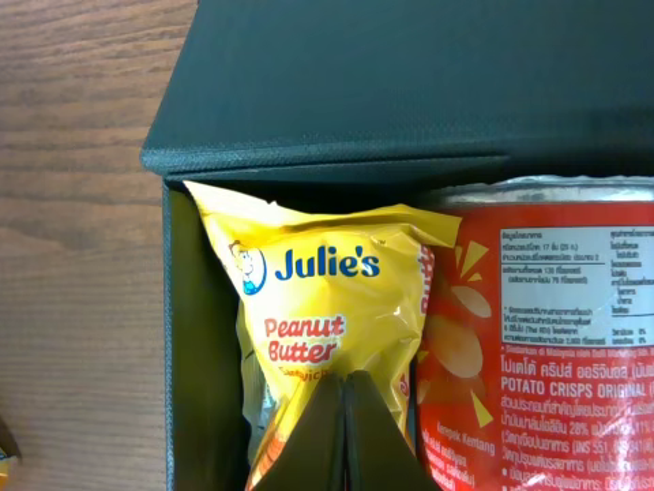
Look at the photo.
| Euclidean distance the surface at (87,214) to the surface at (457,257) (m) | 0.179 |
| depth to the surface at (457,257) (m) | 0.097 |
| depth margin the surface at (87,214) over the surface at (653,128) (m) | 0.134 |
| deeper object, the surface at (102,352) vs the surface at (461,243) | surface at (102,352) |
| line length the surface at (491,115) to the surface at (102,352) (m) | 0.195 |
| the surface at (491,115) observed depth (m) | 0.081 |
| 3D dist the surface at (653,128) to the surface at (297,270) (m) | 0.071 |
